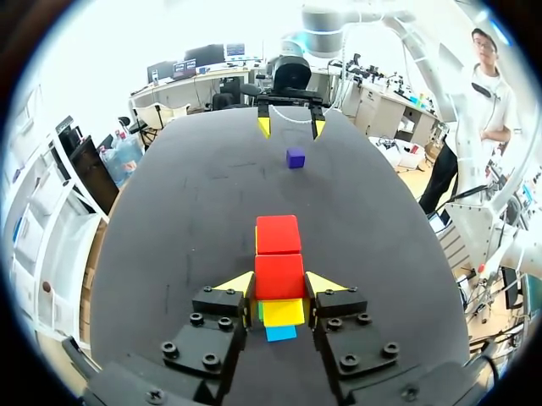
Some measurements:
If the gripper traveled in a straight line from the camera to each object, which trip would be shorter, the purple cube @ (x=294, y=154) or the top red cube @ (x=277, y=232)? the top red cube
Making a collage where they overlap and the real depth order is kept, which of the top red cube @ (x=277, y=232) or the purple cube @ (x=294, y=154) goes behind? the purple cube
